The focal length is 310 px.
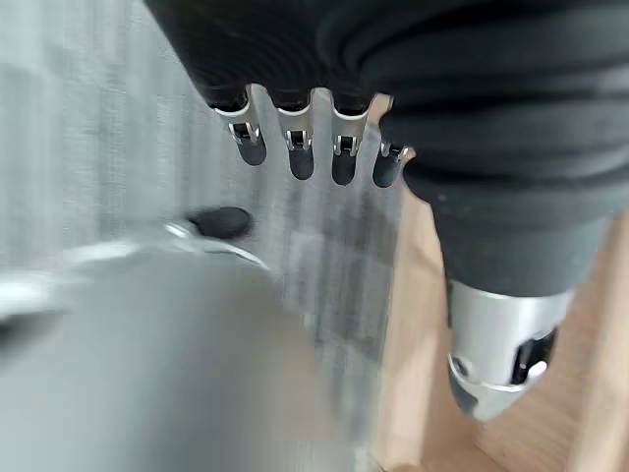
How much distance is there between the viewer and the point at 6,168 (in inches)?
17.94

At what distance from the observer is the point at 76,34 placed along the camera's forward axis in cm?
46.3

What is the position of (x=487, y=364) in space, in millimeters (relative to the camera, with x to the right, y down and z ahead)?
(39, 26, 71)

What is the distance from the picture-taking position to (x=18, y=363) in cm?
12.1

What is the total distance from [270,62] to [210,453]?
0.12 m

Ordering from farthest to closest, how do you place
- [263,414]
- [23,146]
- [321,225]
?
[321,225]
[23,146]
[263,414]

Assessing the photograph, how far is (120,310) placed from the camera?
0.514ft

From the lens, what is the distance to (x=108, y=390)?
0.12 meters

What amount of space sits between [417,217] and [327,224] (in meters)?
0.20

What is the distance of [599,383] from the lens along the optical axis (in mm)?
392

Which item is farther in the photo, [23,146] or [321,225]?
[321,225]

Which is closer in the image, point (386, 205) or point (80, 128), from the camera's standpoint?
point (80, 128)

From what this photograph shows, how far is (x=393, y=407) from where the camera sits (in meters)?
0.75

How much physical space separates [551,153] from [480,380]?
0.05m

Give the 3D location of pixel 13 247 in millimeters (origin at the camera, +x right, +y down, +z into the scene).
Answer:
(-476, -9, 474)

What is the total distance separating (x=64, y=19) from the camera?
0.45 metres

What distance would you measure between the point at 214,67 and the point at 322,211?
0.59 meters

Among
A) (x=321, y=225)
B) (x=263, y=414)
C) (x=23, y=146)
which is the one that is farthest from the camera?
(x=321, y=225)

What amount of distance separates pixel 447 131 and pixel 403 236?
2.297ft

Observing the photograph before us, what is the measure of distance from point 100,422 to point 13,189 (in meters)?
0.55

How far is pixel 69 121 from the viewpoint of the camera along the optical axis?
47.7 cm

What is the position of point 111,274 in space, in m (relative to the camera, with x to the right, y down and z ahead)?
(-0.125, 0.013, 0.185)

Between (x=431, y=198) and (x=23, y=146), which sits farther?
(x=23, y=146)
